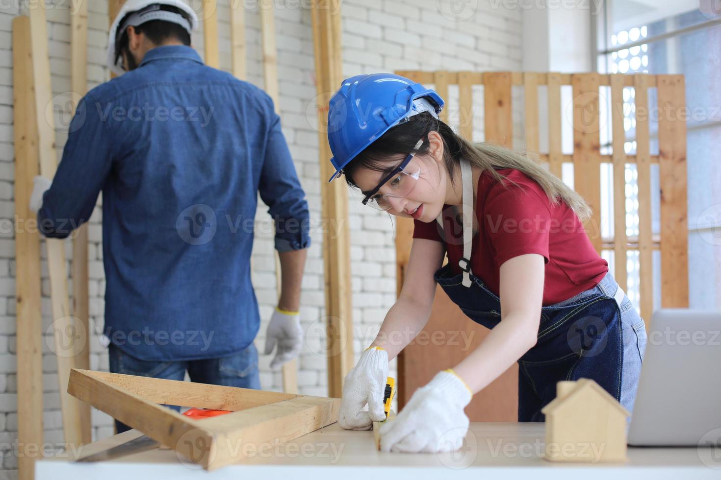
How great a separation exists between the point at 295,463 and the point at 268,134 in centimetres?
152

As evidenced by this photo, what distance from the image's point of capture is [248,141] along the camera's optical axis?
2250 mm

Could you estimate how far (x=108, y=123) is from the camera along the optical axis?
209 cm

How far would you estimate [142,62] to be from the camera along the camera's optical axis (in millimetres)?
2244

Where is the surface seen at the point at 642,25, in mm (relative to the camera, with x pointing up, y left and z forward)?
(1518, -1993, 4770)

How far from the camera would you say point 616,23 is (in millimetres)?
4934

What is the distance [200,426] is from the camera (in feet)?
3.15

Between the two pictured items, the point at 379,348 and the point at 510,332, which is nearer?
the point at 510,332

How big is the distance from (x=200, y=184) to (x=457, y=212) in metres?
0.91

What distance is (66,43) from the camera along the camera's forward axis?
3.11 meters

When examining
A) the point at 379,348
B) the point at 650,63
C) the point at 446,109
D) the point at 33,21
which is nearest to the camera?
the point at 379,348

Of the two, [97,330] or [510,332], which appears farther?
[97,330]

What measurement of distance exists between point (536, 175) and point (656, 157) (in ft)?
8.10

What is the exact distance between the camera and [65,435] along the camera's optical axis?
264cm

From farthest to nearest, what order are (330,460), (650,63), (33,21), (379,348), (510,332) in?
(650,63) > (33,21) > (379,348) > (510,332) > (330,460)

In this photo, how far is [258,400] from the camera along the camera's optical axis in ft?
4.52

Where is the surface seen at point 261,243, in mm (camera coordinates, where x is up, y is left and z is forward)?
(-17, 523, 3561)

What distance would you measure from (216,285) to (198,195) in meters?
0.29

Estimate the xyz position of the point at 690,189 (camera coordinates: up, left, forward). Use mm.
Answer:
(330, -2170, 4438)

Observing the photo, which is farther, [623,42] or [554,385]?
[623,42]

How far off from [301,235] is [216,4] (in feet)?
5.35

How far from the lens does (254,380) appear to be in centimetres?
225

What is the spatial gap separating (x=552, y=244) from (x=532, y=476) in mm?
691
